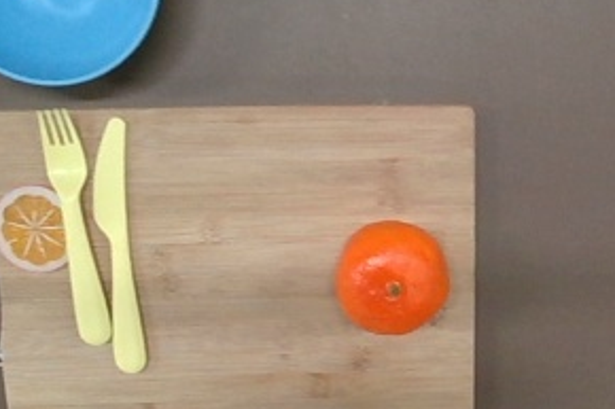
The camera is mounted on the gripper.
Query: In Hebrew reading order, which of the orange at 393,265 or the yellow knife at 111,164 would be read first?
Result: the orange
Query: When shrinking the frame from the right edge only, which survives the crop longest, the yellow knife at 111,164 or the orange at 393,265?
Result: the yellow knife
